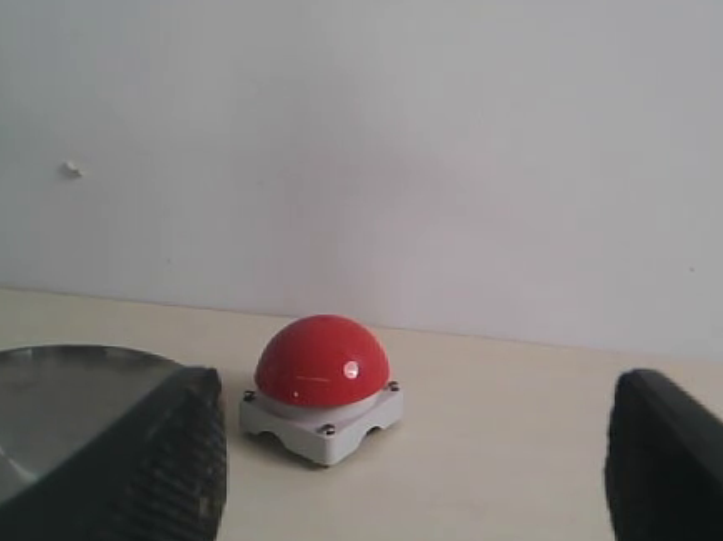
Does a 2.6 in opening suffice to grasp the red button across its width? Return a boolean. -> False
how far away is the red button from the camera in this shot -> 20.7 in
